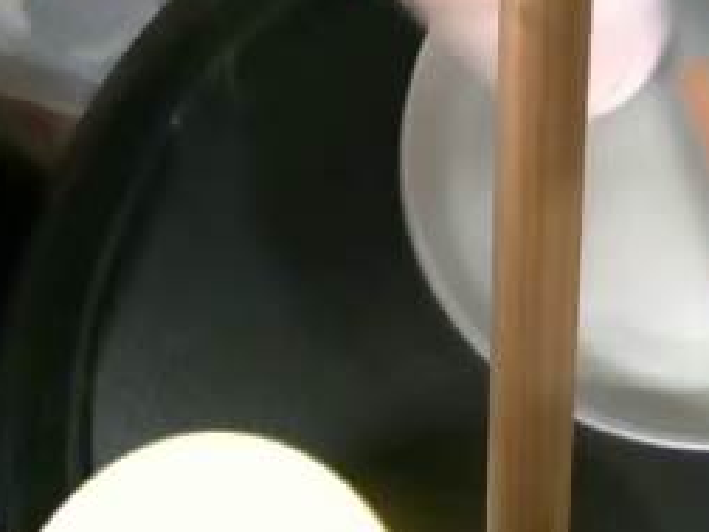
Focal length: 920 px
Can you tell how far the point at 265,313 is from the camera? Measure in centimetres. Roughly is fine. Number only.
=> 31
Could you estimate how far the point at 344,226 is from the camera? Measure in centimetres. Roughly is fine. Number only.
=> 30
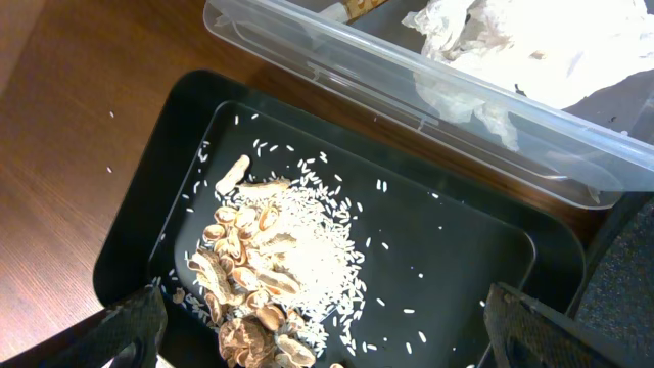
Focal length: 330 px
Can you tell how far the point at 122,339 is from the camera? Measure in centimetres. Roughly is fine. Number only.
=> 8
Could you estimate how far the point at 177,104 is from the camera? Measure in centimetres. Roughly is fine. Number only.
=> 24
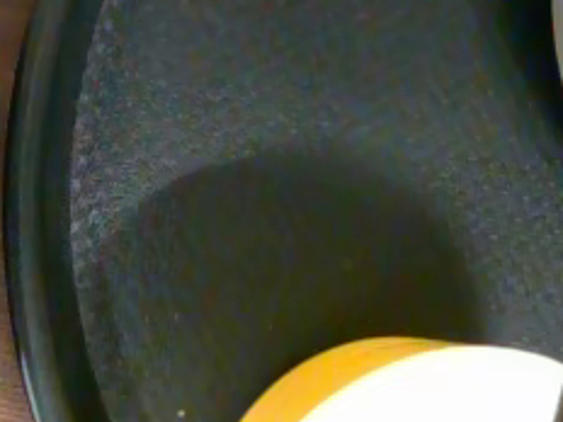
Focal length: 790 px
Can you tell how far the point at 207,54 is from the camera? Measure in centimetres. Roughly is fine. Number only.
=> 21
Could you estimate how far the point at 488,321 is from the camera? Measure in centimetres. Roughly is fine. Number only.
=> 24
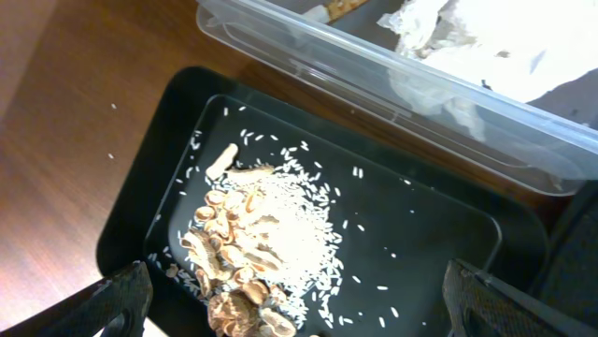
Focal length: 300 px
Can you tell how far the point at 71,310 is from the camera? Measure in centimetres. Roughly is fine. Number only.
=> 6
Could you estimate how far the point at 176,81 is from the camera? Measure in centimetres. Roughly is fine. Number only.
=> 24
